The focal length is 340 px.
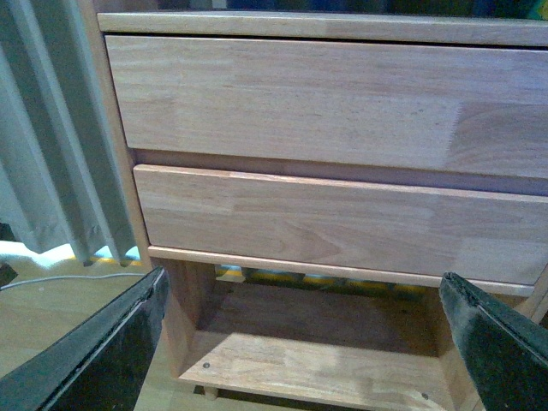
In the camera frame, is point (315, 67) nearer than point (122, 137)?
Yes

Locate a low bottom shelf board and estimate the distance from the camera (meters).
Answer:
(317,369), 0.707 meters

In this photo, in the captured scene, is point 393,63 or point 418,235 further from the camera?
point 418,235

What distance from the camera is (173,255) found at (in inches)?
20.06

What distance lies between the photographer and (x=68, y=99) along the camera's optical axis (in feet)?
2.704

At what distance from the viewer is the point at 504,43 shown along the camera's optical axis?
31.3cm

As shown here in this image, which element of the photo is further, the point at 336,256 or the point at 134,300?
the point at 336,256

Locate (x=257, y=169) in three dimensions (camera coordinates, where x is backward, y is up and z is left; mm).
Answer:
(-427, 50, 20)

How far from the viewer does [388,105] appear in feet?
1.165

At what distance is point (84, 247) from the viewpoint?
3.765ft

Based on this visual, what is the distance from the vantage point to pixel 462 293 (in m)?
0.091

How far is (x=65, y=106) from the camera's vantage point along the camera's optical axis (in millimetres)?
826

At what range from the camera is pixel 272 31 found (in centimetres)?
33.4

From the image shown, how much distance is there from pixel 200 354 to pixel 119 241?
0.568 metres

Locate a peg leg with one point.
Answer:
[208, 392]

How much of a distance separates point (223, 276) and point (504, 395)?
932mm

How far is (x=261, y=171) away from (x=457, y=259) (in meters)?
0.281

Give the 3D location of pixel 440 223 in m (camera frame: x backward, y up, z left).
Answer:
(-0.419, -0.017, -0.206)

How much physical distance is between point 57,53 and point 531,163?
3.030 feet
